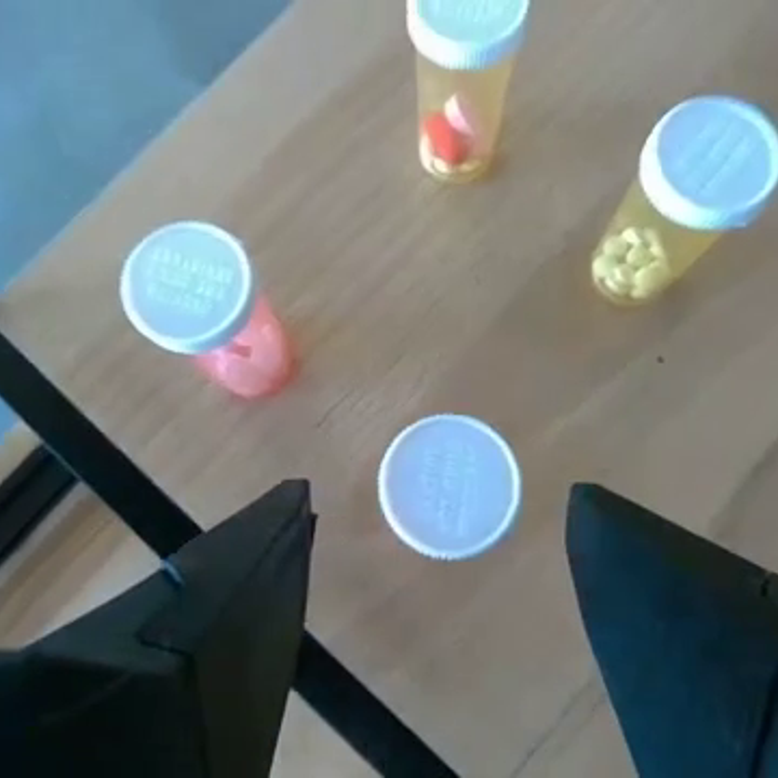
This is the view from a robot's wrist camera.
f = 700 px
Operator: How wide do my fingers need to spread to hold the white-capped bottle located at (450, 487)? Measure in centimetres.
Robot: 2.6 cm
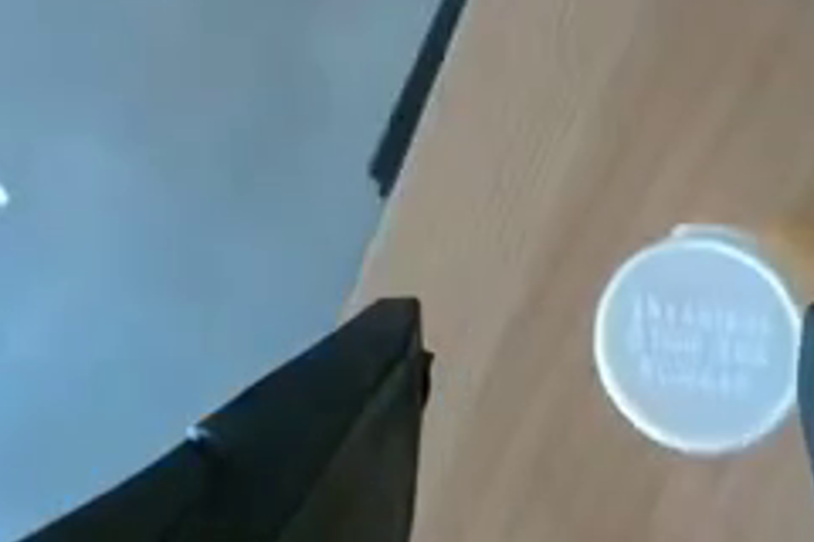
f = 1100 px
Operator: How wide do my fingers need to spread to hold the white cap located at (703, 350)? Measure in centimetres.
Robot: 2.5 cm
